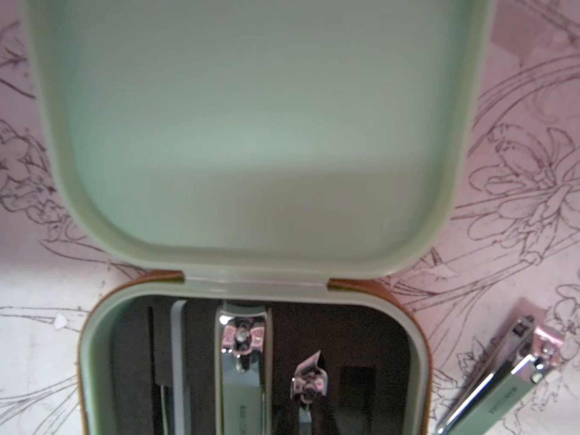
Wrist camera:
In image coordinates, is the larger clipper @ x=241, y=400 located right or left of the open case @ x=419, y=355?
Left
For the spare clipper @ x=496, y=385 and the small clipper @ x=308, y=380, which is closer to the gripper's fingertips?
The small clipper
